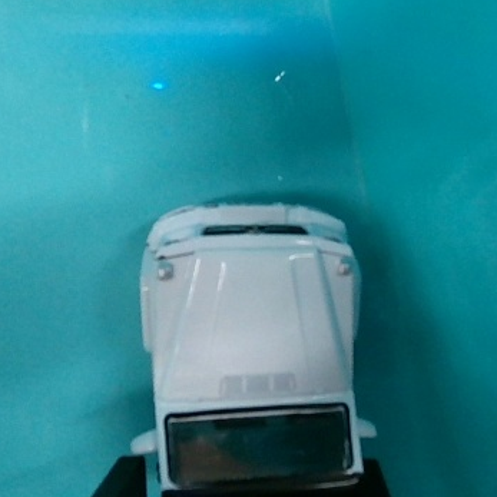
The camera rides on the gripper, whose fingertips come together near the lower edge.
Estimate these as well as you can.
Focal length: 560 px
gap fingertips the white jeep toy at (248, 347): 0.06 meters
